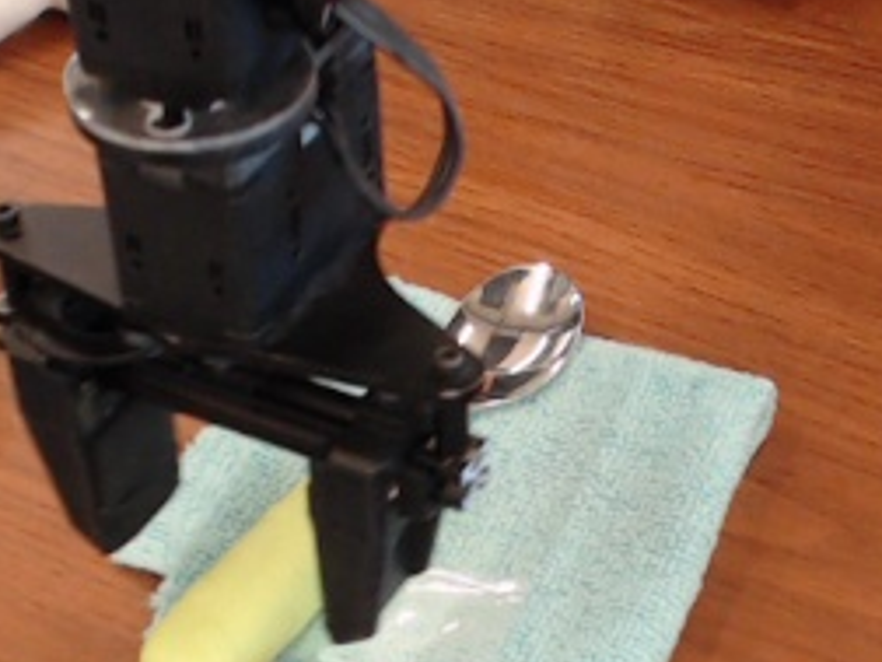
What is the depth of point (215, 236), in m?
0.35
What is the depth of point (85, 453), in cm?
39.7
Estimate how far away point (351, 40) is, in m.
0.36
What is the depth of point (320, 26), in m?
0.33
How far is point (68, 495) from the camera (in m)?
0.41
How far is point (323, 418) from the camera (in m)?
0.37
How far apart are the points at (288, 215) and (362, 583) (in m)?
0.07
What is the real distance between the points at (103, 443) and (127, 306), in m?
0.04
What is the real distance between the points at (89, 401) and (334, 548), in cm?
5.6
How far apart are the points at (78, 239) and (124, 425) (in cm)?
4.1
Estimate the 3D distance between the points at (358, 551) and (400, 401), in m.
0.03
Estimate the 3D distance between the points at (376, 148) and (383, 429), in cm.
5.1
